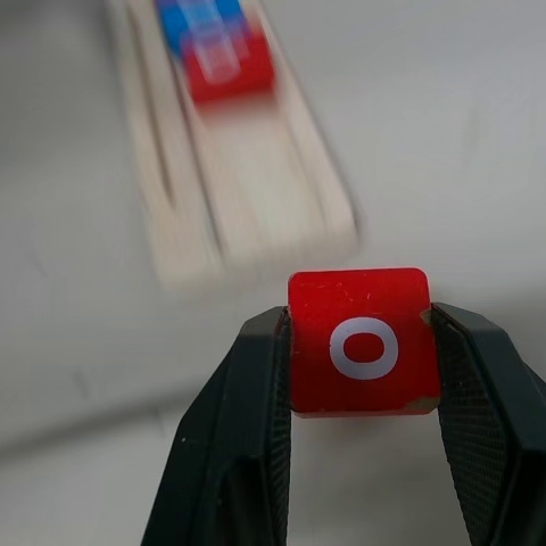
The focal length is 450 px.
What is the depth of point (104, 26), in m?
0.21
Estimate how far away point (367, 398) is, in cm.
9.0
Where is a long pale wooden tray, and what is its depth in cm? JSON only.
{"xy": [247, 199], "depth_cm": 16.1}
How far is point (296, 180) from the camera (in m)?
0.16
